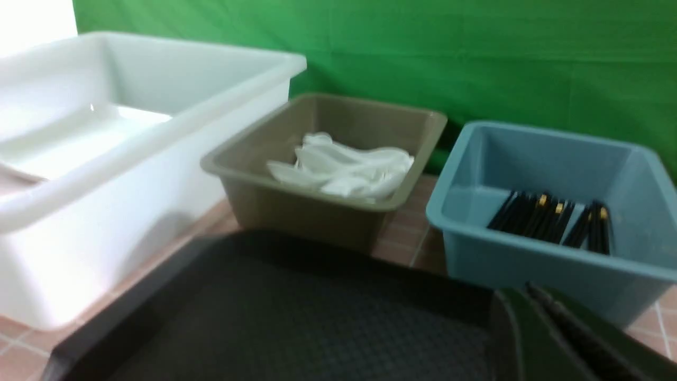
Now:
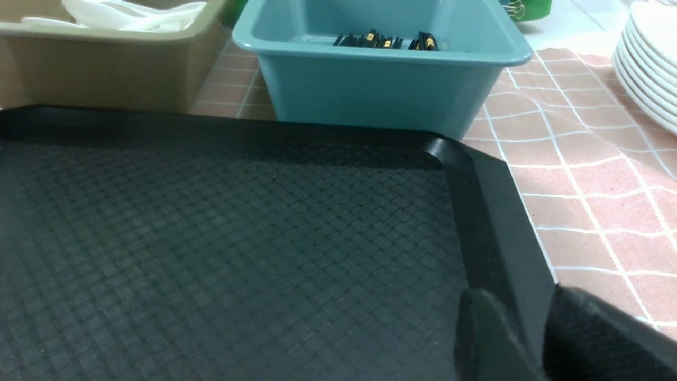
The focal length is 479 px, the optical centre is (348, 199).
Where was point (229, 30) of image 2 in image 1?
[415, 179]
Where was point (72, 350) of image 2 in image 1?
out of view
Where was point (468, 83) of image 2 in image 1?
[635, 283]
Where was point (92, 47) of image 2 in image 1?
[319, 202]
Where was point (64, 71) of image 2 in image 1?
[294, 213]
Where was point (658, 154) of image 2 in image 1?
out of view
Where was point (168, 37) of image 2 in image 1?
[377, 205]
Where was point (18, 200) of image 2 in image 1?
[245, 310]
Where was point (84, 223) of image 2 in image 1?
[289, 343]
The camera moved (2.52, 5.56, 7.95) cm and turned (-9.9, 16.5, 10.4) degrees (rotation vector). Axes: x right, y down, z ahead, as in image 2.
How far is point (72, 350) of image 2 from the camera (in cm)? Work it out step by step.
Same point in image 1: out of view, so can't triangulate
Depth by eye: about 25.2 cm
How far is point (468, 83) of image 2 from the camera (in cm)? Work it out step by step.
Same point in image 1: (635, 283)
Lens distortion: small
Without the rotation = (635, 283) rotated by (9.9, -16.5, -10.4) degrees = (472, 160)
Disparity in y = 160 - 83 = 77 px
Pixels from centre = 160 - 199 = -39 px
Depth = (focal length * move down - pixels from centre * move ahead) / disparity = (479 * 5.56 - (-39) * 7.95) / 77 = (2663.24 - (-310.05)) / 77 = 2973.29 / 77 = 38.6 cm
